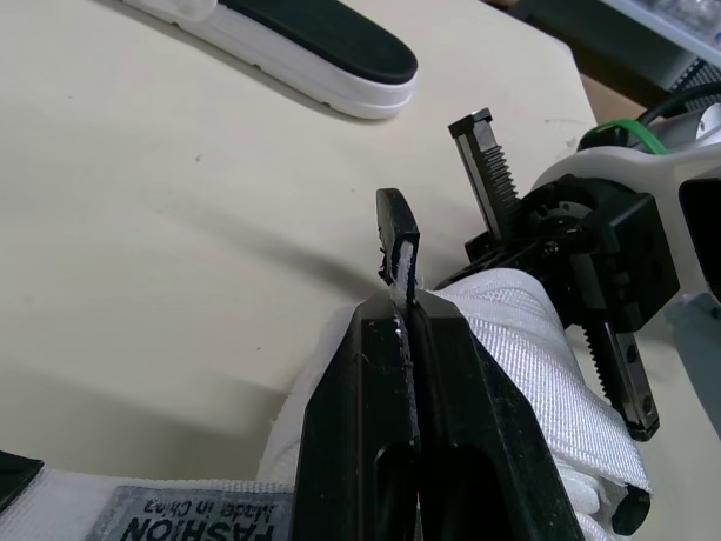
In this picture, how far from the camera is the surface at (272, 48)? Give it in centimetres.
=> Around 23.7 cm.
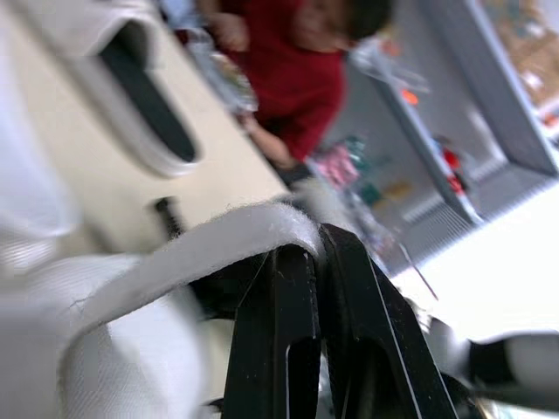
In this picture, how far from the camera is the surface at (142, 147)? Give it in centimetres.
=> Around 28.2 cm.
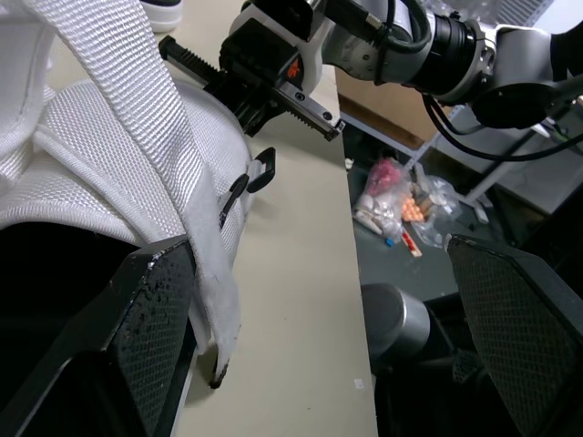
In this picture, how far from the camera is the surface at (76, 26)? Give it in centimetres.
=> Around 7.2 cm.
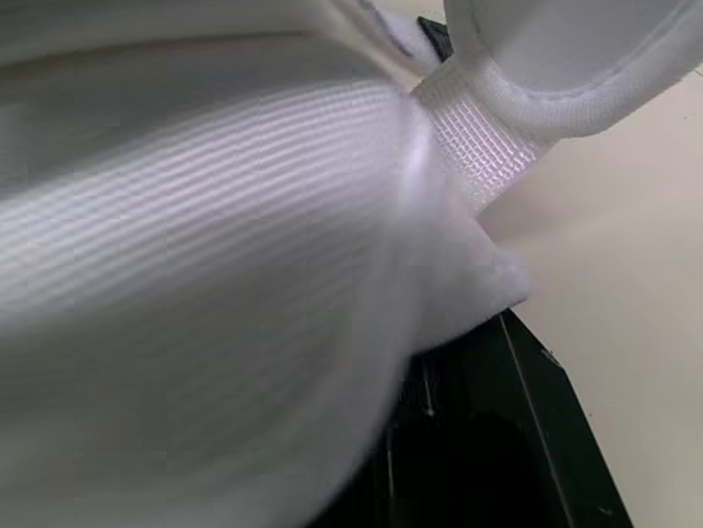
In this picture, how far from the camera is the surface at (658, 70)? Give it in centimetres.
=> Around 5.9 cm.
